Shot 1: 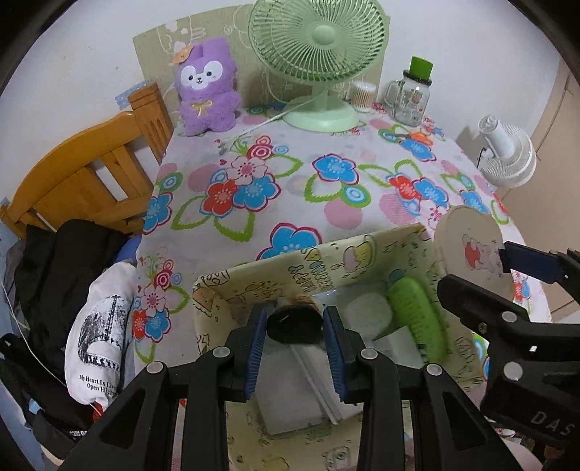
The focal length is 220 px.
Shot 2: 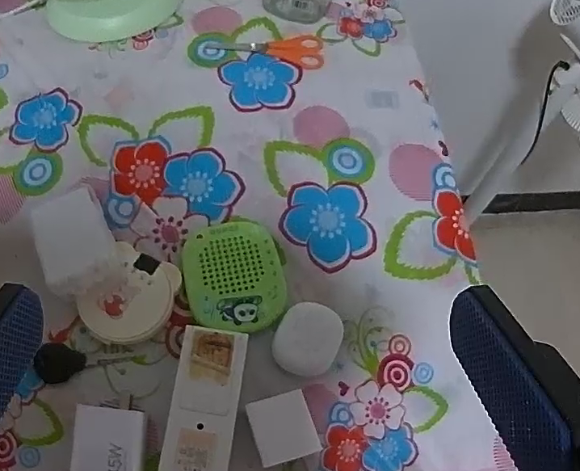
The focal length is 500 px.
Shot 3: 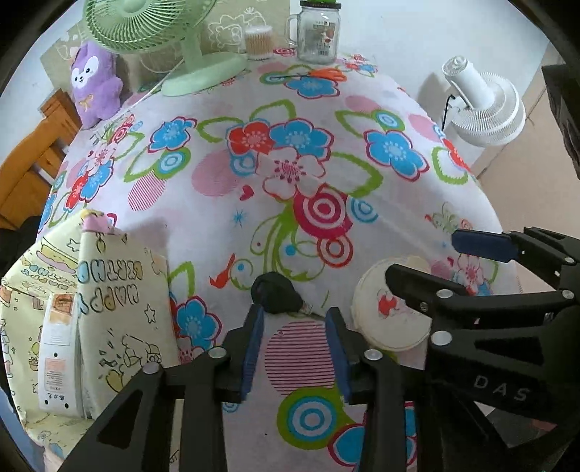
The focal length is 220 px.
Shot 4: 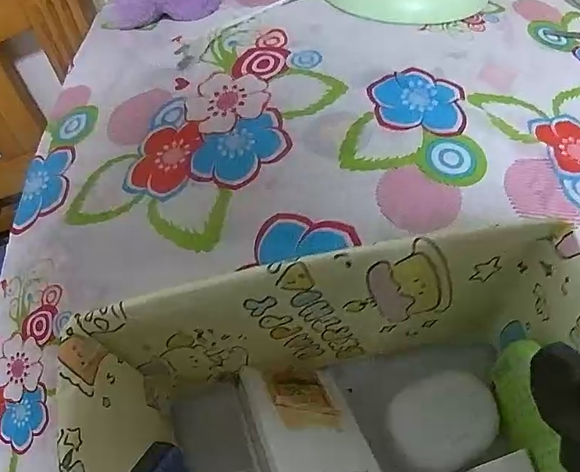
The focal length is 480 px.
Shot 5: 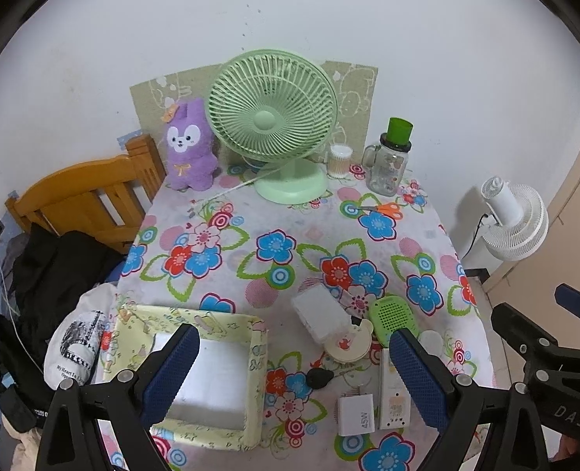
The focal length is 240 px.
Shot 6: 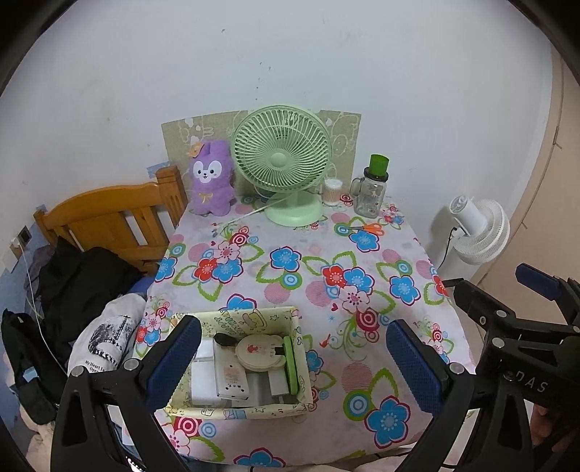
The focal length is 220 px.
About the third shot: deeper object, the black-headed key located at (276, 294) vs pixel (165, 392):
The black-headed key located at (276, 294)
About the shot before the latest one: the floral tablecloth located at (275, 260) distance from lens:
422 millimetres
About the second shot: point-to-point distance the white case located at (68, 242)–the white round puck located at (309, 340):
185 millimetres
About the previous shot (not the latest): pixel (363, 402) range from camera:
244 millimetres
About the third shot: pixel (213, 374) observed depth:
62 millimetres
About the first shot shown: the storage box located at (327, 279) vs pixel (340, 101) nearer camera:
The storage box located at (327, 279)
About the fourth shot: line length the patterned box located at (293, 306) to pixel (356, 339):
42 millimetres
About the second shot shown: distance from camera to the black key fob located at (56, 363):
326 millimetres
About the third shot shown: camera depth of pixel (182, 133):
235 millimetres
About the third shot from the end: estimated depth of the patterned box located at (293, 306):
172 millimetres
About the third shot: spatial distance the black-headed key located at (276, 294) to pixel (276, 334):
30 millimetres
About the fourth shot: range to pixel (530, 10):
424 millimetres
